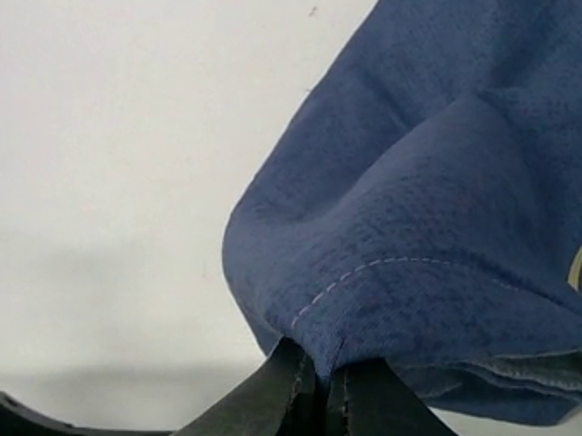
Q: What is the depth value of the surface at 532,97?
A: 295 mm.
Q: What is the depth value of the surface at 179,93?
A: 453 mm.
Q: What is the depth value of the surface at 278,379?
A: 100 mm.
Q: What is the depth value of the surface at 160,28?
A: 477 mm.
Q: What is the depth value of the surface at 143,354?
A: 427 mm.
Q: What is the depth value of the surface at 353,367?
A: 104 mm.
